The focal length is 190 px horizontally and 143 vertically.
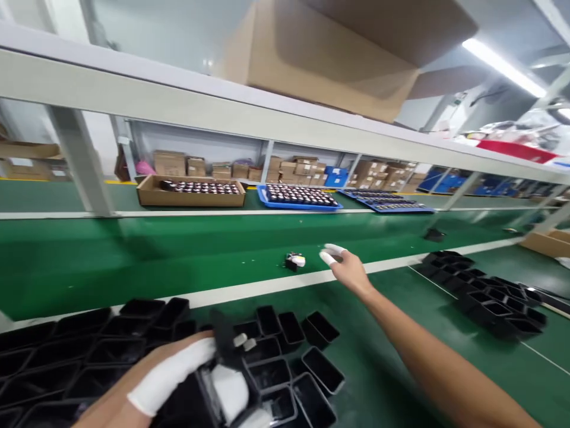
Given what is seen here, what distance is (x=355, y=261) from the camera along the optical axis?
14.74 inches

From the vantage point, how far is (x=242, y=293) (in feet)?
1.300

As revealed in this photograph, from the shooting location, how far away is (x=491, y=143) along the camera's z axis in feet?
1.566

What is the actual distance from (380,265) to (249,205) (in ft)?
1.961

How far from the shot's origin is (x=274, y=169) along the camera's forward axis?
3.209 metres

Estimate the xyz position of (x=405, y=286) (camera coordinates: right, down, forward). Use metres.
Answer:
(0.326, 0.262, 0.527)

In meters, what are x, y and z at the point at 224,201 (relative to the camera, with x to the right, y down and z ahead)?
(-0.259, -0.071, 0.780)

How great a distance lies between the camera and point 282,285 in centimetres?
43.0

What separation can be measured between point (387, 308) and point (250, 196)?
0.825m

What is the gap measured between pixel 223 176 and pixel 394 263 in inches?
111.30

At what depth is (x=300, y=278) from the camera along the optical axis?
1.499ft

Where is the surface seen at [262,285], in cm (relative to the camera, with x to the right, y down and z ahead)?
(-5.3, 21.5, 42.4)

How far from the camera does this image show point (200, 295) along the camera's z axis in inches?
15.01

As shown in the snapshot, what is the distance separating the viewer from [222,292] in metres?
0.395

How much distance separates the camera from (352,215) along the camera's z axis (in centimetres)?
106.4

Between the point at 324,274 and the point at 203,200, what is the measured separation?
580mm

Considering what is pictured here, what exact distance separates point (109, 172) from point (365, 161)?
15.021 feet
